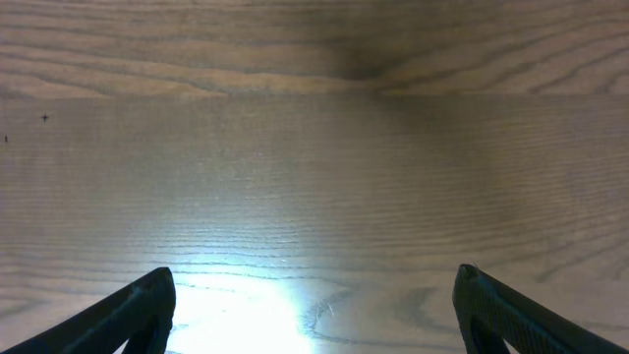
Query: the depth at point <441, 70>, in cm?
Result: Approximately 30 centimetres
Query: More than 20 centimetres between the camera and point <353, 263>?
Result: Yes
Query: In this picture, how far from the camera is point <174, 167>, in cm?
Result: Approximately 29 centimetres
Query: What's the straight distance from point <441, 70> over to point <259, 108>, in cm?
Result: Approximately 17 centimetres
